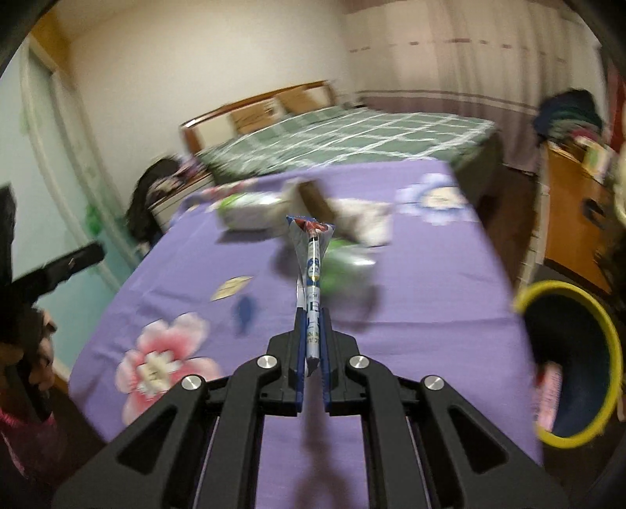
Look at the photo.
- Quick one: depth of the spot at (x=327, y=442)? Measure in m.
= 0.131
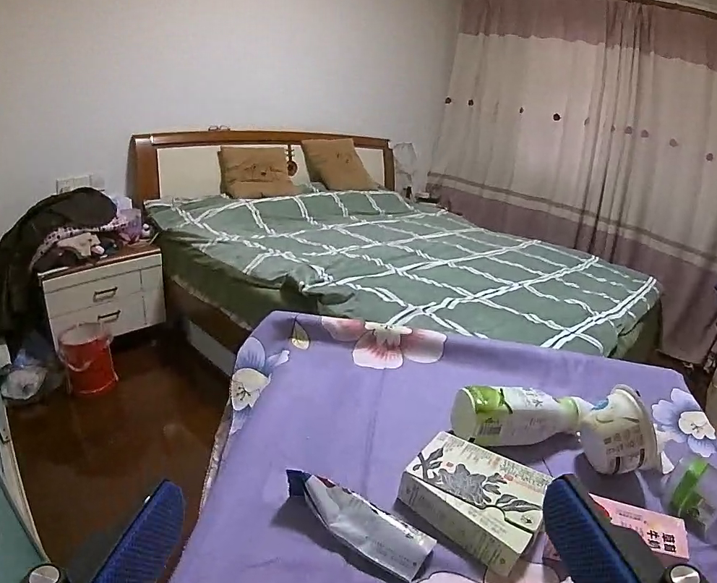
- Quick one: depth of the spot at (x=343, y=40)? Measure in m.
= 2.706
